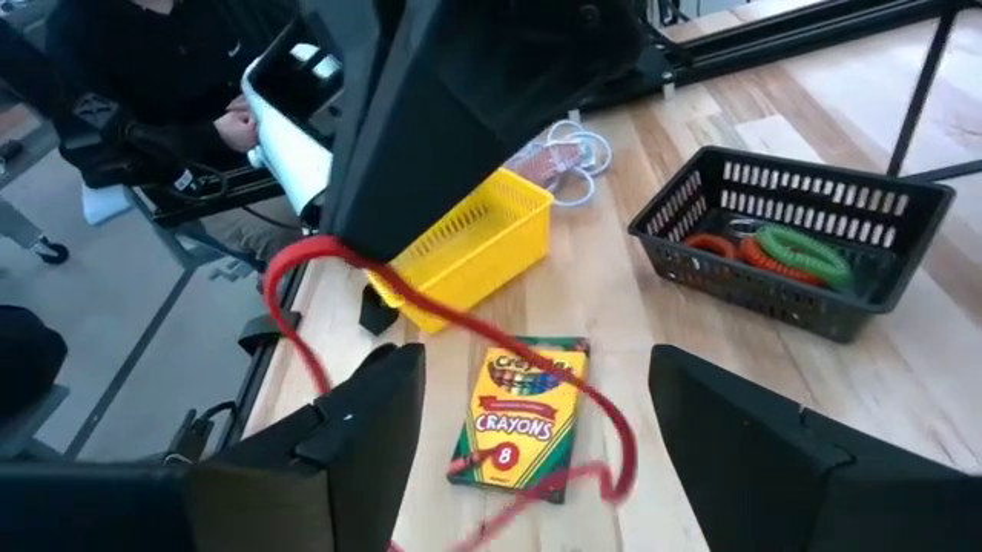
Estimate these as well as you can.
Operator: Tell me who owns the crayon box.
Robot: Can't tell from the photo.
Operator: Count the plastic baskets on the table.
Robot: There are two plastic baskets on the table.
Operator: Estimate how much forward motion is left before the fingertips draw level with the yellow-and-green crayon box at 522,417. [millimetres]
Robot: 172
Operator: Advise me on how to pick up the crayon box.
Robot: Grip its sides gently without crushing it.
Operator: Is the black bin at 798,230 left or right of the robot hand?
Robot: right
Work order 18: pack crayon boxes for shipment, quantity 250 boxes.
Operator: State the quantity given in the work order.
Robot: 250 boxes
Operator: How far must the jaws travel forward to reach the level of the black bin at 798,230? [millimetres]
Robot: 265
